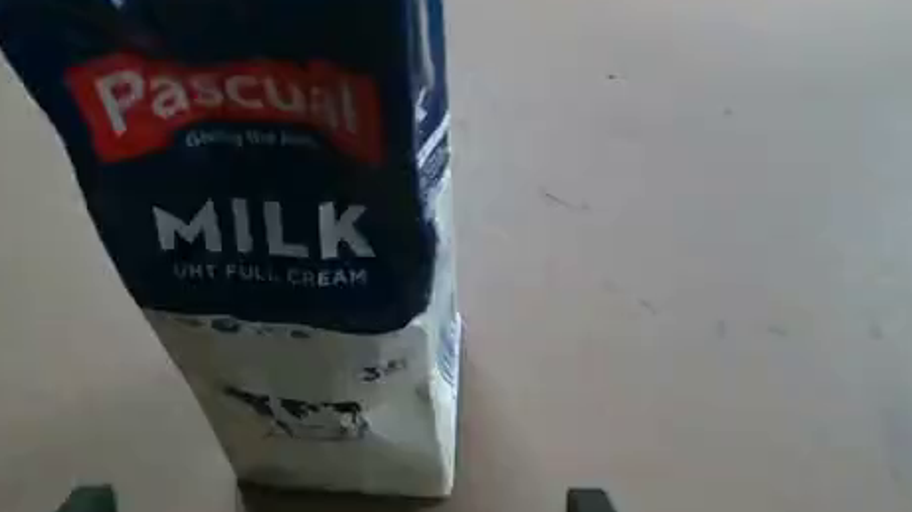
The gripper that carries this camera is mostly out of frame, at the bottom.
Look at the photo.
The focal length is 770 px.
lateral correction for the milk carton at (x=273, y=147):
Left.
